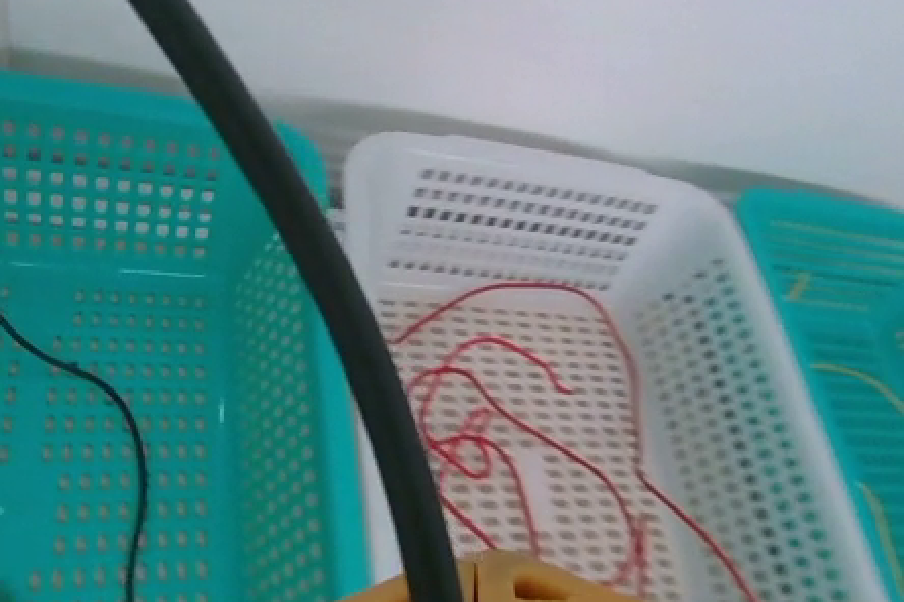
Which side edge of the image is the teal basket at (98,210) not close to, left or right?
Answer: Right.
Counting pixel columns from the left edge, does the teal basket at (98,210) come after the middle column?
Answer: No.
